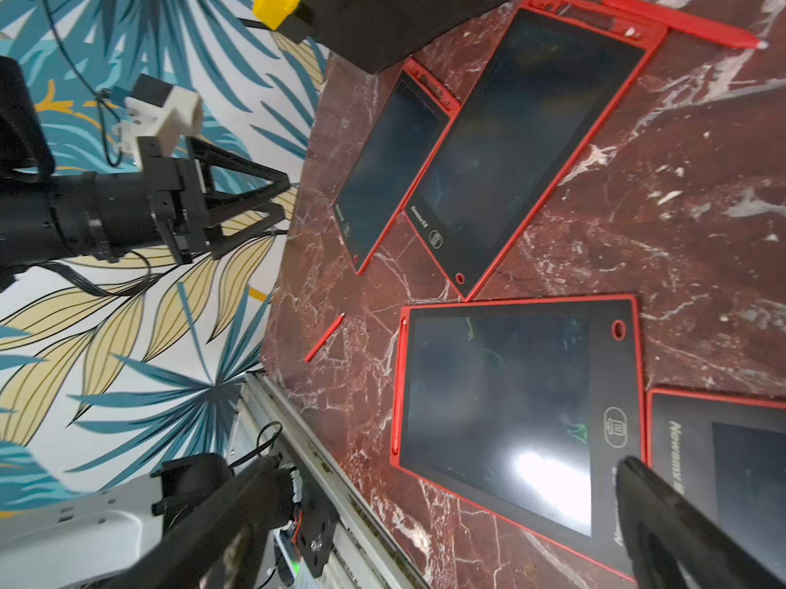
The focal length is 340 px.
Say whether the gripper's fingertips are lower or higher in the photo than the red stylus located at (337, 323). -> The gripper's fingertips are lower in the photo.
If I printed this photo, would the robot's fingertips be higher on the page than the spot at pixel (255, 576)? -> Yes.
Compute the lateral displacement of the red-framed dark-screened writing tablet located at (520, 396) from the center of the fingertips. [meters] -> Something like 0.054 m right.
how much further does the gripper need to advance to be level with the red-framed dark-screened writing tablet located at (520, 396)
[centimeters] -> 12.3 cm.
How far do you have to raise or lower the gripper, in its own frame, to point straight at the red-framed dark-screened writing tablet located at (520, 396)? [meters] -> Move the gripper 0.092 m down.
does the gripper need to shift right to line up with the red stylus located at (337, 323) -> No.
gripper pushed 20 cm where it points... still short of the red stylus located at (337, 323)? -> Yes.
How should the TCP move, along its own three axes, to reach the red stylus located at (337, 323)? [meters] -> Shift 0.143 m left, 0.163 m down and 0.318 m forward.
